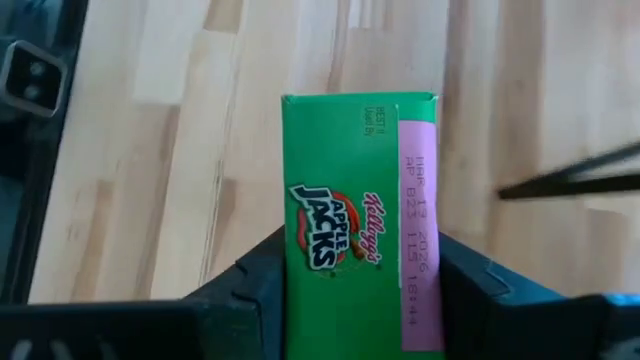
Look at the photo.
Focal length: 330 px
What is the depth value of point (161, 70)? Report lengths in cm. The distance from the camera to point (161, 70) is 28 cm.
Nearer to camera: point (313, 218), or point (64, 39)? Of point (313, 218) and point (64, 39), the shallower in depth is point (313, 218).
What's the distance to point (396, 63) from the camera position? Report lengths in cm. The camera is separated from point (396, 63) by 28 cm.
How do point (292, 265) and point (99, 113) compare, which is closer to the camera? Depth-wise, of point (292, 265) and point (99, 113), the nearer is point (292, 265).
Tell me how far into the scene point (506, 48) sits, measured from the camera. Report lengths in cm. From where the picture was taken, point (506, 48) is about 29 cm away.
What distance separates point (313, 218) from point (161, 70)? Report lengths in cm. A string stretched from point (313, 218) to point (161, 70) would measure 26 cm.
